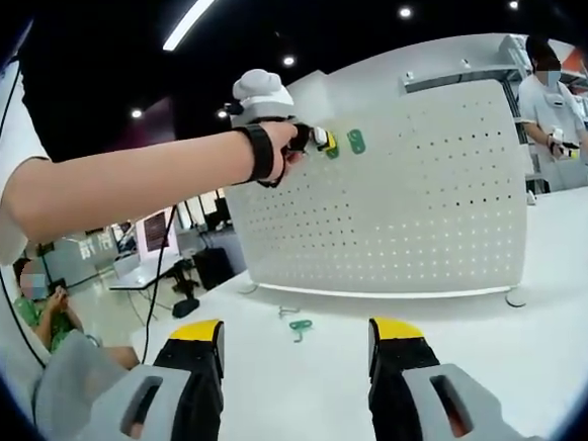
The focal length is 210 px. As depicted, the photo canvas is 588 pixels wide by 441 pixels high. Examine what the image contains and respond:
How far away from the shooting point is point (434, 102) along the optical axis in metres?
0.25

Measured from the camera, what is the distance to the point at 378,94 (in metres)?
2.26

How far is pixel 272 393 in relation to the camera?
0.23 m

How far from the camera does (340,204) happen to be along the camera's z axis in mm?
408

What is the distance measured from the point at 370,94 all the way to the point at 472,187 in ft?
8.86

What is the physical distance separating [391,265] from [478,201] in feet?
0.67

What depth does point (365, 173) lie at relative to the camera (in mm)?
359

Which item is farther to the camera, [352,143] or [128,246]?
[128,246]

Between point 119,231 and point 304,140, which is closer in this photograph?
point 304,140

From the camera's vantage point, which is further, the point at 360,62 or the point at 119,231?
the point at 119,231

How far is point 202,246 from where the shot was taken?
3014 millimetres

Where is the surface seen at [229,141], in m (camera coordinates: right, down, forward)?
(-0.058, -0.071, 0.177)

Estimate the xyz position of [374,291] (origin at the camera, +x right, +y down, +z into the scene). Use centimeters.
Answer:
(17.1, 15.1, 41.2)

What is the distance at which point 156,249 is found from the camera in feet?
2.72

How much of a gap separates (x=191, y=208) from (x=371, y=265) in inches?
230.60

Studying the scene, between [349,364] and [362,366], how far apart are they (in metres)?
0.02

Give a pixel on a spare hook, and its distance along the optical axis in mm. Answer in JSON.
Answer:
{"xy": [299, 325], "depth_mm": 376}

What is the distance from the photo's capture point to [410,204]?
32.6 cm
